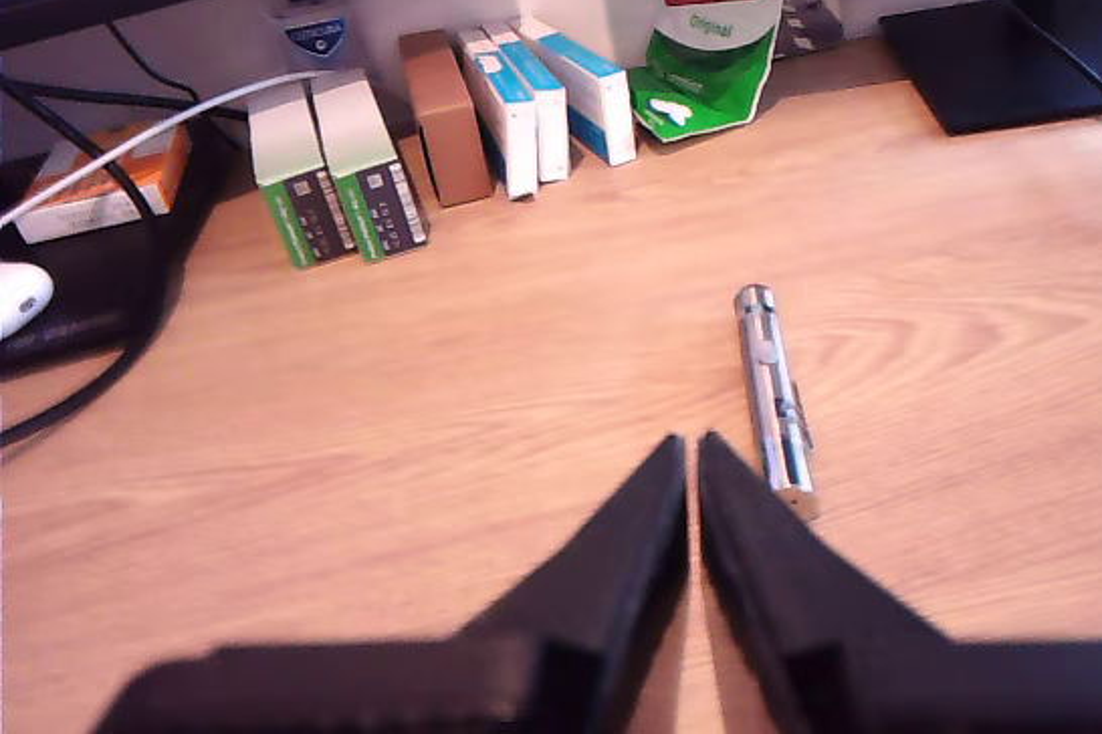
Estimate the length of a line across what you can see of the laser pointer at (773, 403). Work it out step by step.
Physical size ≈ 1.7 cm
Edge pixels: (751, 409), (800, 397)
Size in pixels = sqrt((800 - 751)^2 + (409 - 397)^2) = 50 px
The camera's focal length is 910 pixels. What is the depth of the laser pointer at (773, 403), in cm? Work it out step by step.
Depth = focal length * physical size / size in pixels = 910 * 1.7 / 50 = 30.9 cm
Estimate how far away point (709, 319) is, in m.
0.373
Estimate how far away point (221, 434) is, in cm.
35.3
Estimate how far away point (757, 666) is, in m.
0.085
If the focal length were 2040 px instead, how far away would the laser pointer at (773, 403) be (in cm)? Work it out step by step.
Depth = focal length * physical size / size in pixels = 2040 * 1.7 / 50 = 69.4 cm
